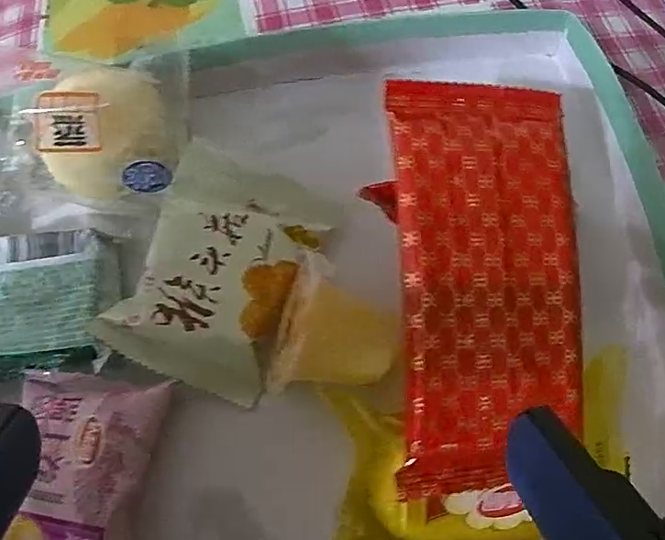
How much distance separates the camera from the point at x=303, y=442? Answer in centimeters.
About 20.2 centimeters.
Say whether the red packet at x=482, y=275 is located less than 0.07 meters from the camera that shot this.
No.
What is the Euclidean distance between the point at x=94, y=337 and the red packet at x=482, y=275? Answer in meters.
About 0.135 meters.
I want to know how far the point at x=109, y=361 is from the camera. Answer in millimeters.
About 194 millimeters.
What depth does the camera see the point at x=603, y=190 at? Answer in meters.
About 0.230 meters.
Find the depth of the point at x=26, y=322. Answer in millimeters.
About 192 millimeters.
